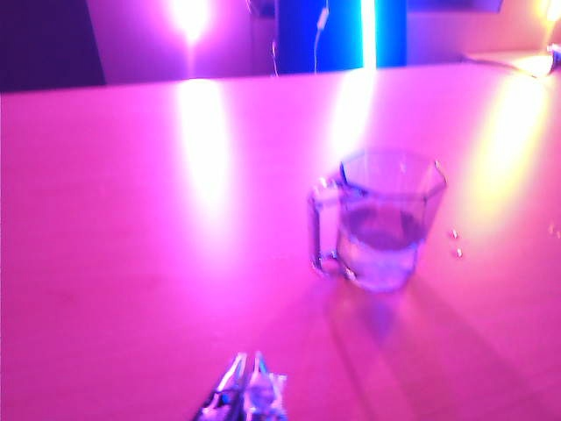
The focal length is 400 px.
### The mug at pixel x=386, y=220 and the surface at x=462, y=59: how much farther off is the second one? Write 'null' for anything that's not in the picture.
That's about 52.5 inches.

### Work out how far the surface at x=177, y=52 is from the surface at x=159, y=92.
It's about 27.7 inches.

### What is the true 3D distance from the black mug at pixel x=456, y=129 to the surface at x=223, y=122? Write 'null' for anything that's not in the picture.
null

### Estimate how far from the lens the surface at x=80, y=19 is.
Roughly 53.2 inches.

